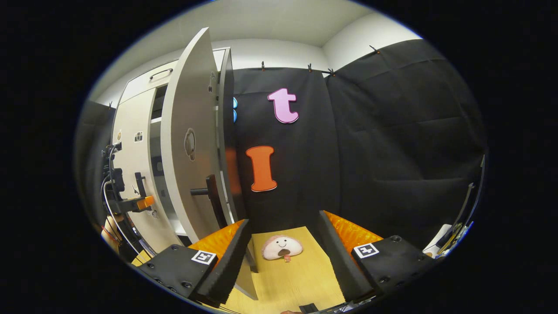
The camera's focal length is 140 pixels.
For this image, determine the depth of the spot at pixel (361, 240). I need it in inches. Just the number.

2.6

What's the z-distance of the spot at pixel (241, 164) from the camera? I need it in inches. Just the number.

12.7

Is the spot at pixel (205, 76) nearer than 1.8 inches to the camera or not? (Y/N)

N.

